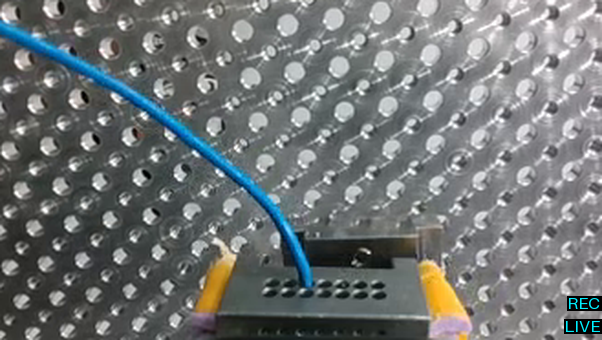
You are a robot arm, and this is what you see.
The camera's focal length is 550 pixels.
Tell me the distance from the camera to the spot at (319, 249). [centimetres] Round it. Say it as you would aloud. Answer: Fourteen centimetres
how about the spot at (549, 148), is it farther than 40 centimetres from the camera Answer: No
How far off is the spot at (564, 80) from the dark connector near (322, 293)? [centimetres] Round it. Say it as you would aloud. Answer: Eighteen centimetres
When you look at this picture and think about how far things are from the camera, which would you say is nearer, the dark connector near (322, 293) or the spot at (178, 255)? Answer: The dark connector near (322, 293)
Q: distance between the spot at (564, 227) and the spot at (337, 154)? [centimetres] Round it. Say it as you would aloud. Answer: Eleven centimetres
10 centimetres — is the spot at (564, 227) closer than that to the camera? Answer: No
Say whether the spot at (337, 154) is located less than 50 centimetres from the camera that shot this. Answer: Yes
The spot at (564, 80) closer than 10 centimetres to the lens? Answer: No
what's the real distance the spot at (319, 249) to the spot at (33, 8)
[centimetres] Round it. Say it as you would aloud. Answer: Nineteen centimetres
